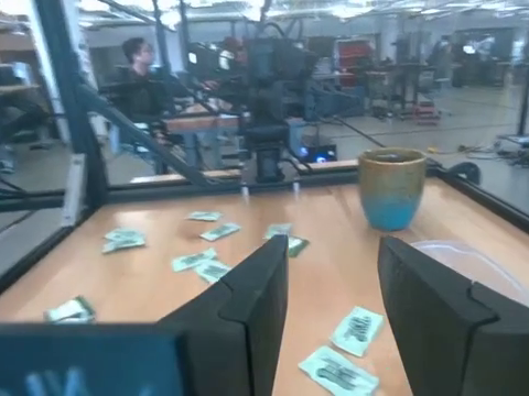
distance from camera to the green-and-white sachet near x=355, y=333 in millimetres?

About 344 mm

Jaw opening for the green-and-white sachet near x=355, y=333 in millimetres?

About 34 mm

